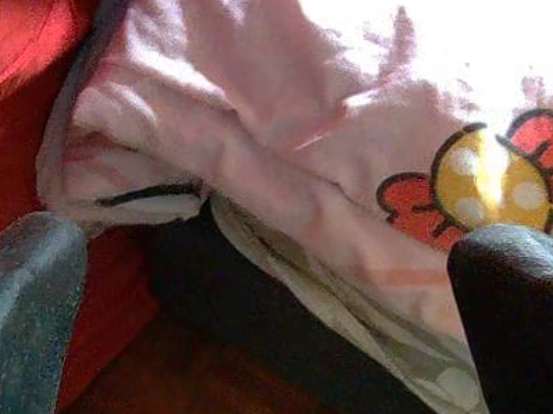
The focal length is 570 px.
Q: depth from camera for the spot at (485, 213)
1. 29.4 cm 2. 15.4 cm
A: 1.
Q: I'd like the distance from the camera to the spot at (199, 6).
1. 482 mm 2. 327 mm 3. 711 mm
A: 2.
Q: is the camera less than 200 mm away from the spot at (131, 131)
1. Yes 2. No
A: 2.
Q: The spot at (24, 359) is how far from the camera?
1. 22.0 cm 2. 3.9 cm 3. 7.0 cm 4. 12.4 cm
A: 3.
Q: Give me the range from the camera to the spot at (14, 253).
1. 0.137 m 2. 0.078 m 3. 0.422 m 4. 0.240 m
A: 2.
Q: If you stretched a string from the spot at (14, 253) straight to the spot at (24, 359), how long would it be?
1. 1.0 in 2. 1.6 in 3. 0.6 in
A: 3.
